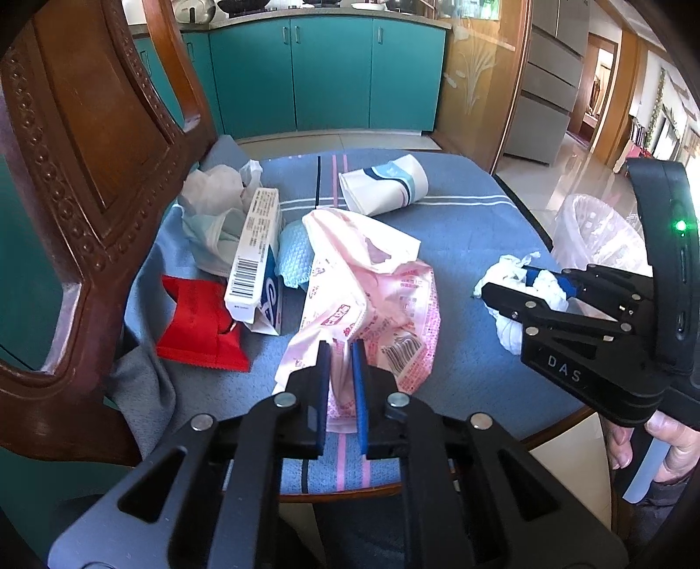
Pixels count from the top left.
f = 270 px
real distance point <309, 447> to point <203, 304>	5 inches
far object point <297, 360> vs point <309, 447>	Point <297, 360>
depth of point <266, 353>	7 inches
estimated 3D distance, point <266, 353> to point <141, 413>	4 inches
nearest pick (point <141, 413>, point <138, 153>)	Point <141, 413>
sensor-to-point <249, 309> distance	6 inches
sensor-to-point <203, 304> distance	7 inches
